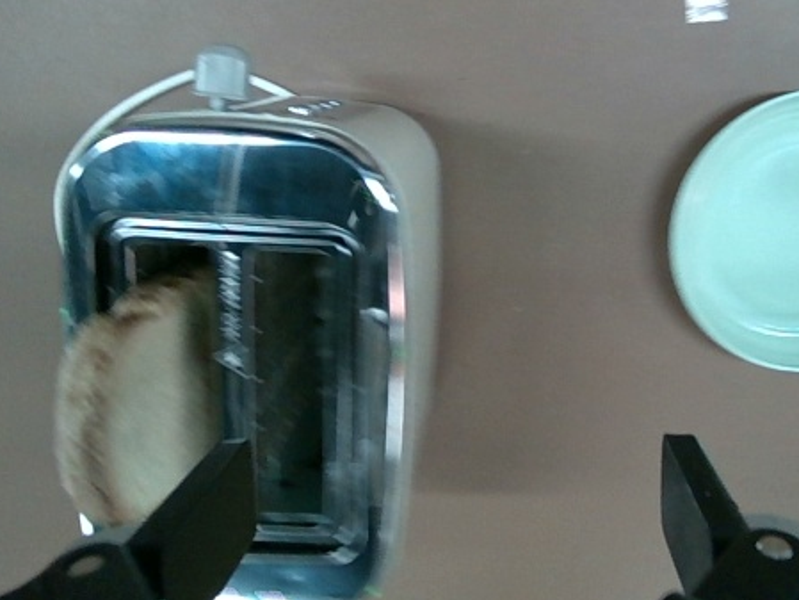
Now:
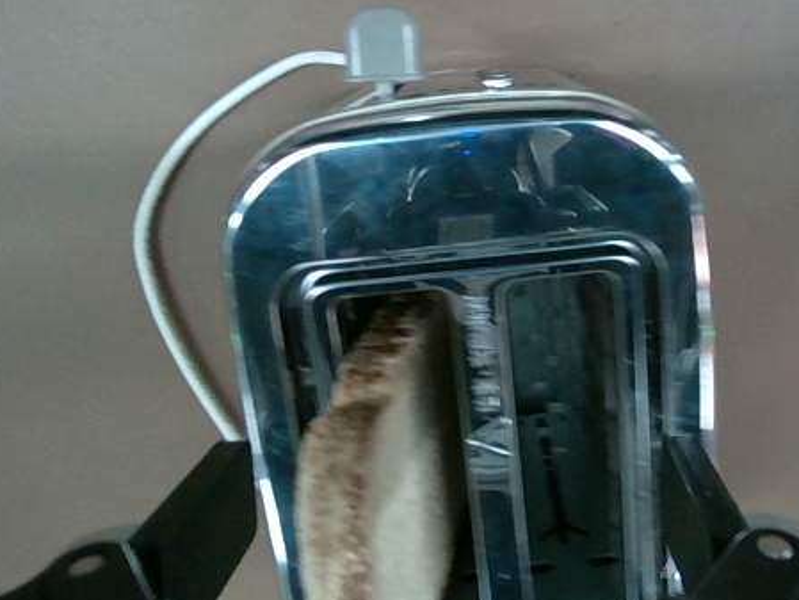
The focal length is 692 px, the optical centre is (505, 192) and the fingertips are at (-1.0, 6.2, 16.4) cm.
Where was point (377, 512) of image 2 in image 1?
[123, 388]
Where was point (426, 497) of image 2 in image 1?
[188, 401]
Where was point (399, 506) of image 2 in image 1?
[151, 394]
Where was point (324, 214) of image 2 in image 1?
[132, 180]
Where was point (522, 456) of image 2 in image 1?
[258, 379]
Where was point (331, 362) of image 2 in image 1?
[124, 284]
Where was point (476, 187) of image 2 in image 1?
[236, 179]
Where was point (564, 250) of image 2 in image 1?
[296, 233]
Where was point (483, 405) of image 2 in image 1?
[227, 332]
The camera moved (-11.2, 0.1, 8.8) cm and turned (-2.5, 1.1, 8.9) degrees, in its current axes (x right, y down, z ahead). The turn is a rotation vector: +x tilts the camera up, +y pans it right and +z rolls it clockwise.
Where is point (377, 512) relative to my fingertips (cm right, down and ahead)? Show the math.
Same point in image 1: (123, 388)
Lens distortion: small
Without the rotation = (123, 388) rotated by (2.5, -1.1, -8.9) degrees = (143, 415)
Disparity in x = 143 - 377 = -234 px
Pixels from centre = 143 - 505 = -362 px
Depth = (focal length * move right - pixels from centre * move ahead) / disparity = (692 * (-11.2) - (-362) * 8.8) / (-234) = (-7750.4 - (-3185.6)) / (-234) = -4564.8 / (-234) = 19.5 cm
Right of the camera = (x - centre x) * depth / focal length = (377 - 505) * 19.5 / 692 = -3.6 cm
Down from the camera = (y - centre y) * depth / focal length = (512 - 192) * 19.5 / 692 = 9.0 cm
Offset = (right, down, depth) - fingertips = (-3.6, 9.0, 19.5) - (-1.0, 6.2, 16.4) = (-2.6, 2.8, 3.1) cm
Would the fingertips close on that exact spot? no
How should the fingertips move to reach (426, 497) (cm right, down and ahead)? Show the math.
Same point in image 1: (188, 401)
Lens distortion: small
Without the rotation = (188, 401) rotated by (2.5, -1.1, -8.9) degrees = (210, 417)
Disparity in x = 210 - 426 = -216 px
Pixels from centre = 210 - 505 = -295 px
Depth = (focal length * move right - pixels from centre * move ahead) / disparity = (692 * (-11.2) - (-295) * 8.8) / (-216) = (-7750.4 - (-2596)) / (-216) = -5154.4 / (-216) = 23.9 cm
Right of the camera = (x - centre x) * depth / focal length = (426 - 505) * 23.9 / 692 = -2.7 cm
Down from the camera = (y - centre y) * depth / focal length = (497 - 192) * 23.9 / 692 = 10.5 cm
Offset = (right, down, depth) - fingertips = (-2.7, 10.5, 23.9) - (-1.0, 6.2, 16.4) = (-1.7, 4.3, 7.5) cm
Would the fingertips close on that exact spot? no
